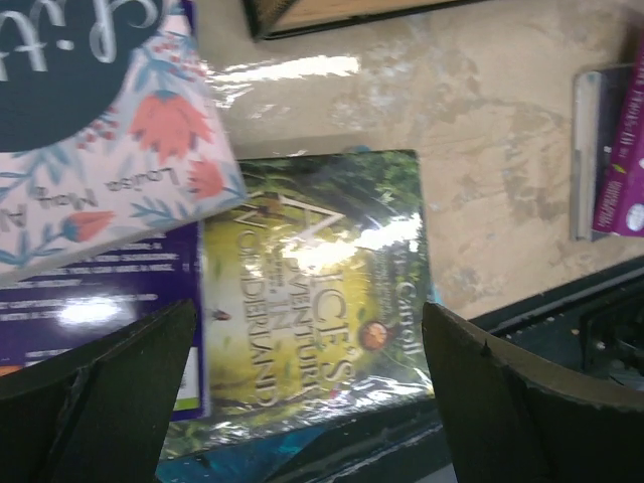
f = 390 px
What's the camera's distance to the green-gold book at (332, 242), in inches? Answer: Roughly 8.5 inches.
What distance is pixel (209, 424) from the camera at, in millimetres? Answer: That's 199 millimetres.
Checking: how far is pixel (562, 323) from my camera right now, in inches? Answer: Approximately 15.7 inches.
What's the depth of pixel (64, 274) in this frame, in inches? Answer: Estimated at 6.4 inches.
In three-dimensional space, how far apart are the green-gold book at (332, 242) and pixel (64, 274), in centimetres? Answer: Close to 12.6 centimetres.
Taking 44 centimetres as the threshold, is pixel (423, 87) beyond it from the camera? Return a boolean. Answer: false
